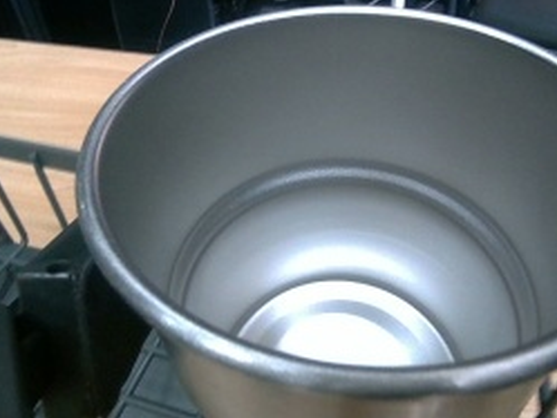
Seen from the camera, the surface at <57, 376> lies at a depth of 0.073 m.
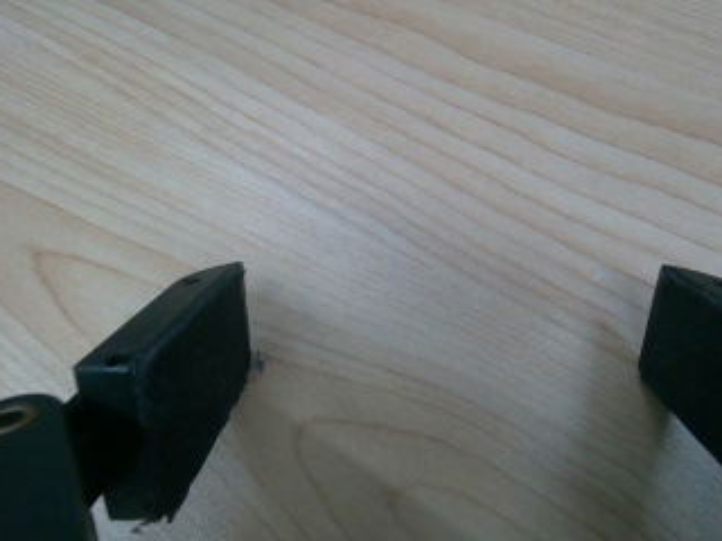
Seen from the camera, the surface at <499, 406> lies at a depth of 0.096 m.
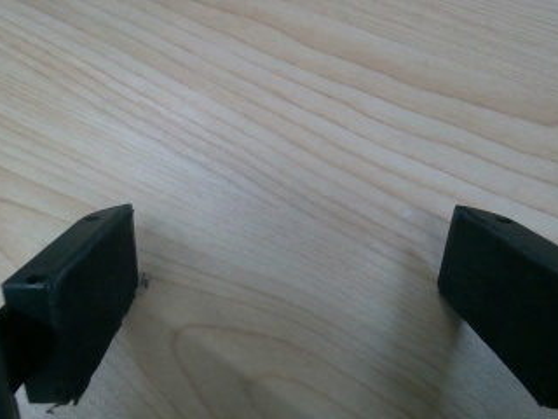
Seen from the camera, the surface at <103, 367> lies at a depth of 0.090 m.
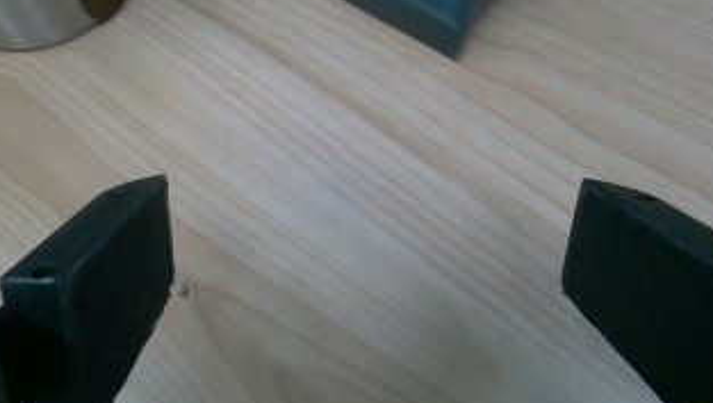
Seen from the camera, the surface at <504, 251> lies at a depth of 0.137 m.
